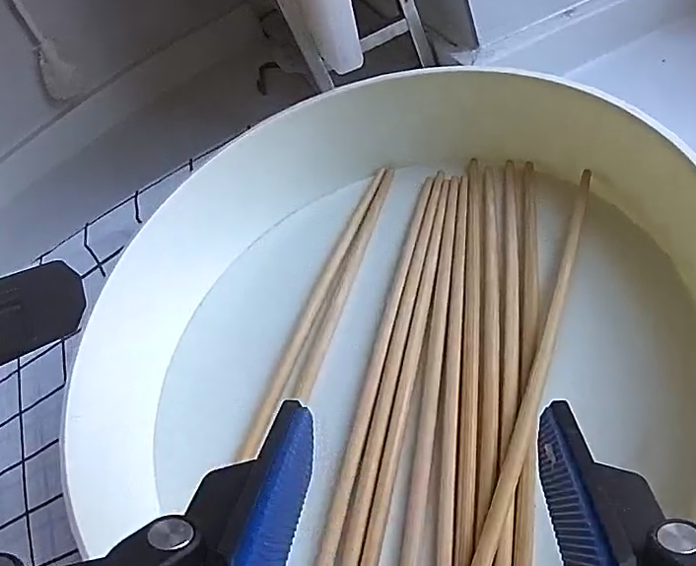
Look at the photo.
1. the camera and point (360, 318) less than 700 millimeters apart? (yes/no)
Yes
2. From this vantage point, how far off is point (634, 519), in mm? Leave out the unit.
77
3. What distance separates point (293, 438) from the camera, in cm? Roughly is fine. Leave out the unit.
11
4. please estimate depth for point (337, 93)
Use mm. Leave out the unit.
308
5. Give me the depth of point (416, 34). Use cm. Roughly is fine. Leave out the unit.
38
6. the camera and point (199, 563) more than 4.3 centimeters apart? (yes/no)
Yes
